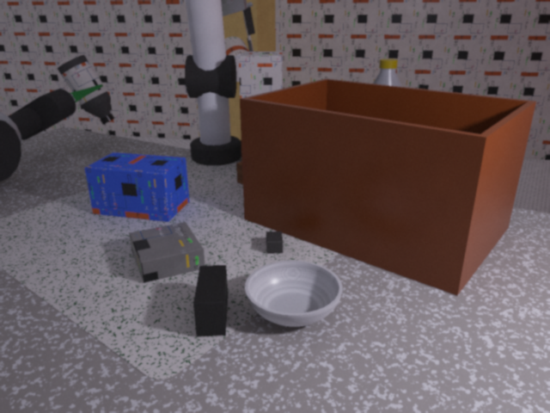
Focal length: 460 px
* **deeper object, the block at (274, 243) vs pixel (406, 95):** pixel (406, 95)
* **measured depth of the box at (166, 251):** 52.0 centimetres
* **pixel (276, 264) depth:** 48.9 centimetres
